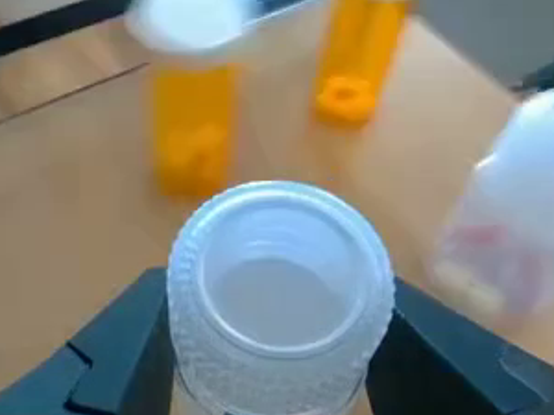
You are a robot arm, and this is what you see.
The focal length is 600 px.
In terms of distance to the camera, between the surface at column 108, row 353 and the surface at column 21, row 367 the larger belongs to the surface at column 21, row 367.
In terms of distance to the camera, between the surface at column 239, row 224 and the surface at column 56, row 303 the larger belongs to the surface at column 56, row 303.
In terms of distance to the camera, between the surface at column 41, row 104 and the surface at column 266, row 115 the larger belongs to the surface at column 41, row 104.
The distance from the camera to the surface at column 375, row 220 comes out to 0.188 meters.
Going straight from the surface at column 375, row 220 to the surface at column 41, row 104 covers 0.290 meters.
